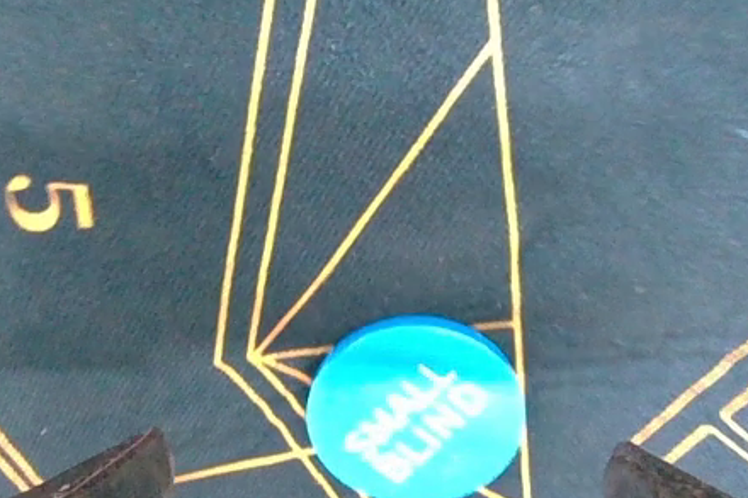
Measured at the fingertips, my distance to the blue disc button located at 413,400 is two centimetres.
